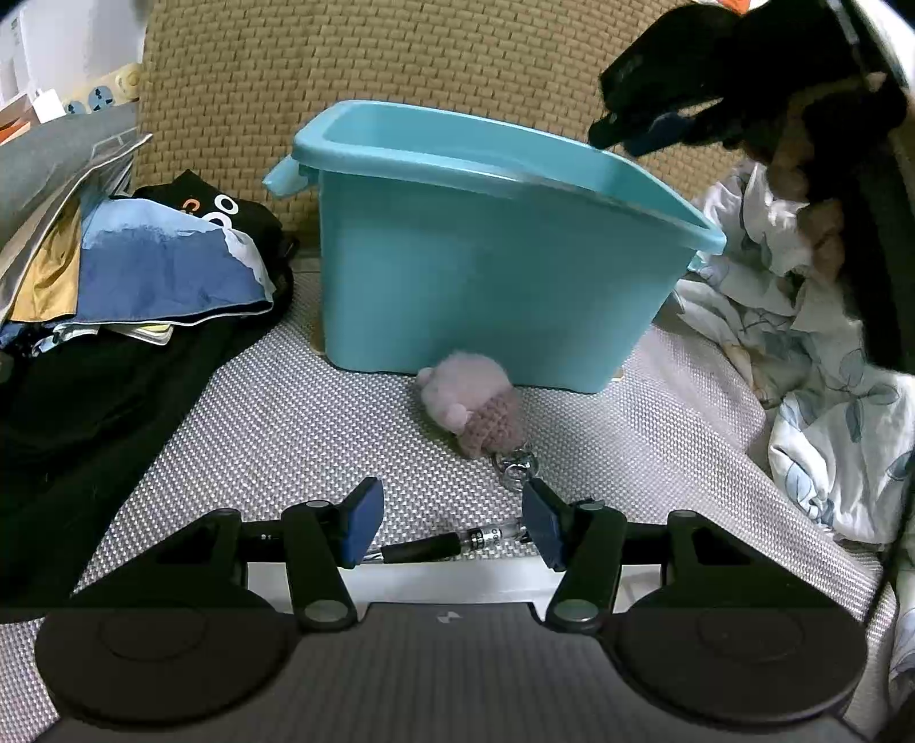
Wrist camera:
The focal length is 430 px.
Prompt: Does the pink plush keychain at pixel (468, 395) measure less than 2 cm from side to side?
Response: No

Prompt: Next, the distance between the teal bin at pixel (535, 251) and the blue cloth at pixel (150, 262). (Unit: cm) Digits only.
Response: 25.3

